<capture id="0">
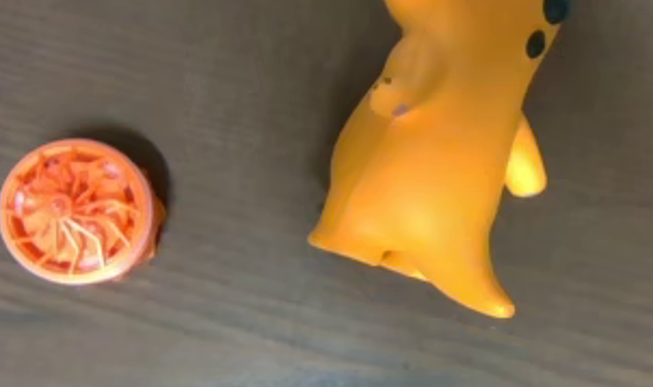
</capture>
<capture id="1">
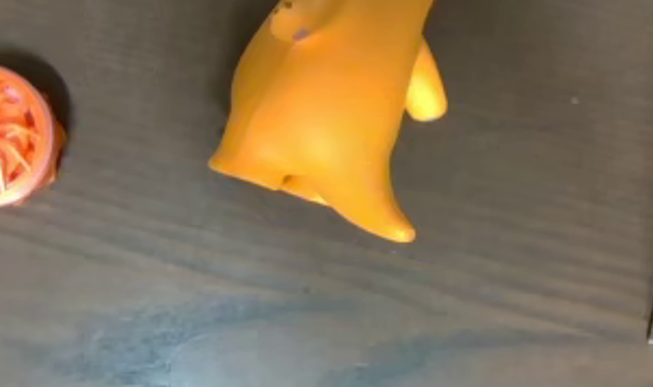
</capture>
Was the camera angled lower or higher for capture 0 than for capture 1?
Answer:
higher
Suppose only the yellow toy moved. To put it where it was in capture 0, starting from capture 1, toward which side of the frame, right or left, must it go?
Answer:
right
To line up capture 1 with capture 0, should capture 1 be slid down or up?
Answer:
down
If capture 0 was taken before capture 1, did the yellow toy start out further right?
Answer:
yes
